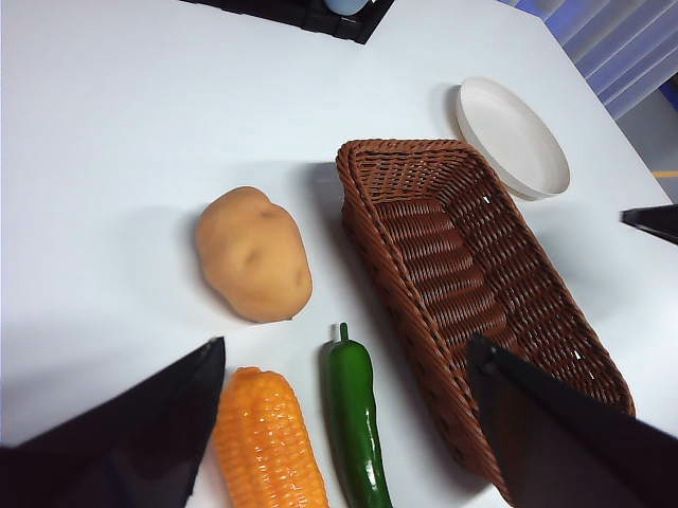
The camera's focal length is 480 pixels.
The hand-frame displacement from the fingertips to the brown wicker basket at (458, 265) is 10.6 centimeters right, 9.8 centimeters down and 31.1 centimeters forward.
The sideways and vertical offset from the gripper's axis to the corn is 4.4 centimeters left and 10.3 centimeters down.
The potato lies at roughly 29.1 centimeters from the camera.
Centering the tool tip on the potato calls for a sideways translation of 6.0 centimeters left.
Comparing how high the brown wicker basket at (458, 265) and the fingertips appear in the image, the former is higher.
